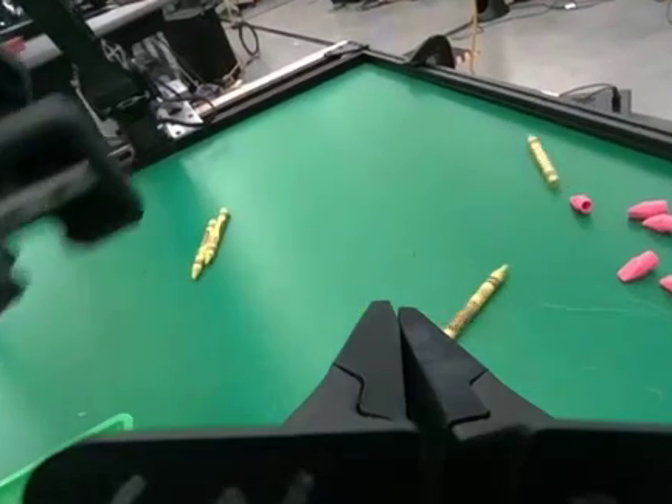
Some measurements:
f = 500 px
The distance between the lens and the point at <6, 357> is 49 cm.
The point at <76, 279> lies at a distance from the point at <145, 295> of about 12 cm.
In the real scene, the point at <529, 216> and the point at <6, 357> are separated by 50 cm, point to point.
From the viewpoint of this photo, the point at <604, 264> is 35 cm away.
